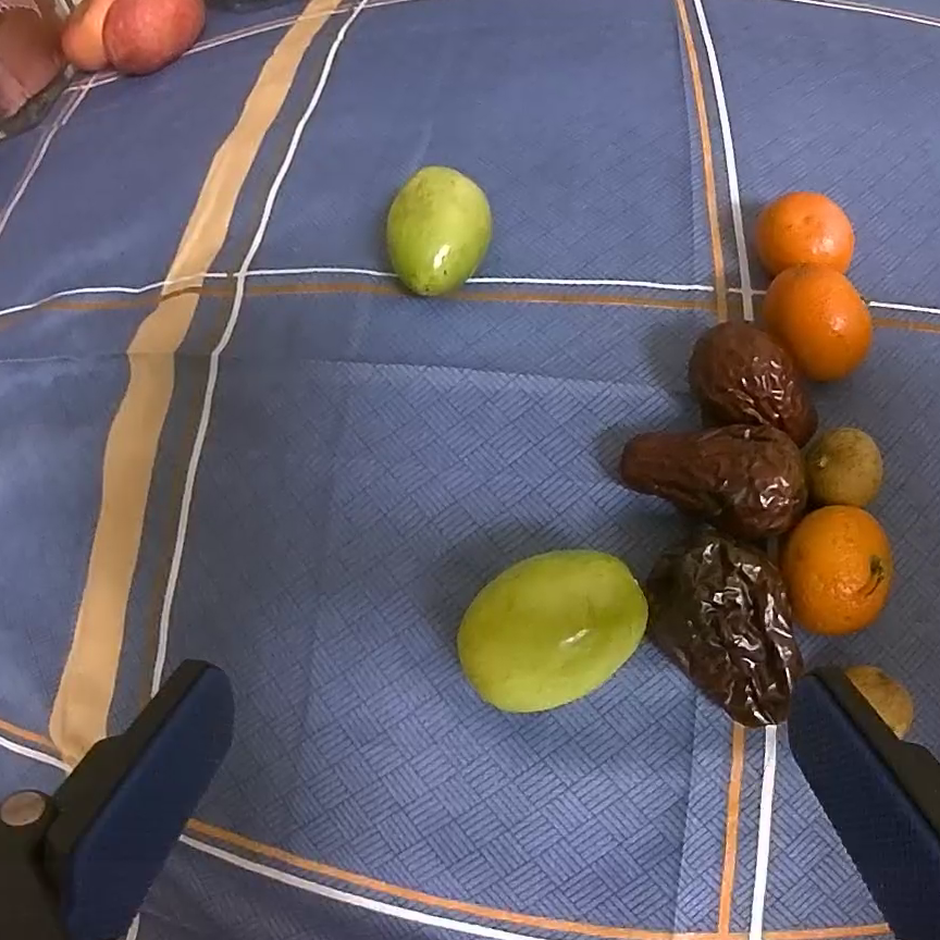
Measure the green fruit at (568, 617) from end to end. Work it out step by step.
Physical size ≈ 4.9 cm
Opposite edges: (470, 683), (632, 575)
Size in the image = √((632 - 470)² + (683 - 575)²) = 195 px
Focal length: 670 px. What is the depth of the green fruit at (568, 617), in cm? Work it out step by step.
Distance from the camera = focal length × physical size / size in the image = 670 × 4.9 / 195 = 16.8 cm
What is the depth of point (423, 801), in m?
0.174
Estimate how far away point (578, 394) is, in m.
0.215
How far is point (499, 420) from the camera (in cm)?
21.6
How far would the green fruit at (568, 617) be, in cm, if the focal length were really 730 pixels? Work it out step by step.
Distance from the camera = focal length × physical size / size in the image = 730 × 4.9 / 195 = 18.3 cm
